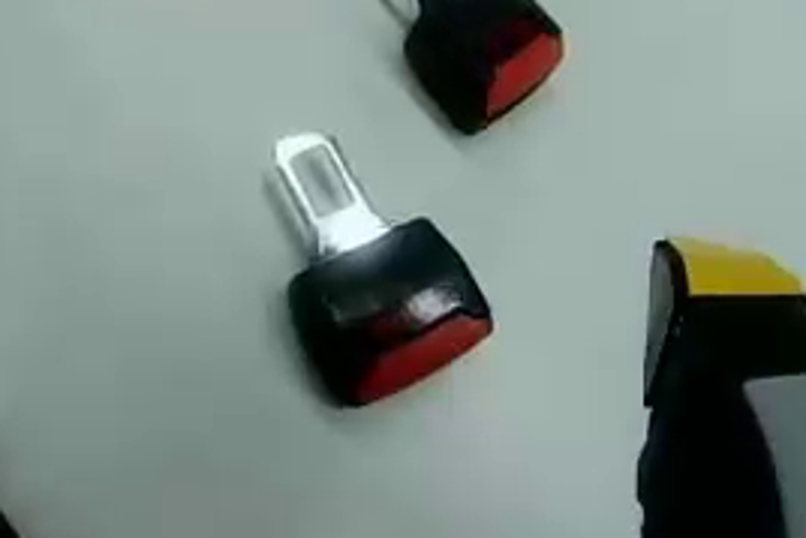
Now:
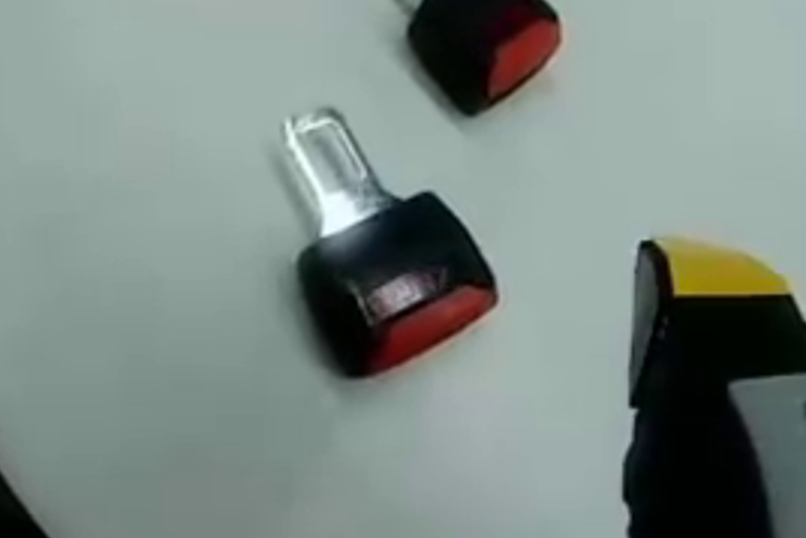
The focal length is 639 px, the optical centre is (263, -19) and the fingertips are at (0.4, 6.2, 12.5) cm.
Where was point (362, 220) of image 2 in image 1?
[355, 247]
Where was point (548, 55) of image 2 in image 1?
[550, 71]
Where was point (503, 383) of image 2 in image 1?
[502, 409]
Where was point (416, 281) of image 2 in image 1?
[411, 308]
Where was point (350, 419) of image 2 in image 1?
[344, 448]
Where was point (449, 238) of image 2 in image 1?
[443, 266]
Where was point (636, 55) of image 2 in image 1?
[642, 64]
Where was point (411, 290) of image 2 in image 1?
[403, 319]
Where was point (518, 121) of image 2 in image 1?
[519, 138]
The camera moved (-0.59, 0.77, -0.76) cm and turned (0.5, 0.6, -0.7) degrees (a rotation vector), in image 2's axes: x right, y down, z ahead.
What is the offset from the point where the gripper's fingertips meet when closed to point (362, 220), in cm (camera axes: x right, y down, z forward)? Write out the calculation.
Same point in image 1: (355, 247)
Lens distortion: too large to triangulate
Depth ≈ 18.9 cm
Right of the camera ≈ 3.1 cm
Down from the camera ≈ 7.5 cm
From the fingertips = (right, down, depth) - fingertips = (3.1, 7.5, 18.9) - (0.4, 6.2, 12.5) = (2.7, 1.3, 6.4) cm
Between the fingers? no
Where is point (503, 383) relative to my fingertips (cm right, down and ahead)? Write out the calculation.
Same point in image 1: (502, 409)
Lens distortion: too large to triangulate
Depth ≈ 17.4 cm
Right of the camera ≈ 8.1 cm
Down from the camera ≈ 13.6 cm
From the fingertips = (right, down, depth) - fingertips = (8.1, 13.6, 17.4) - (0.4, 6.2, 12.5) = (7.7, 7.4, 4.9) cm
Between the fingers? no
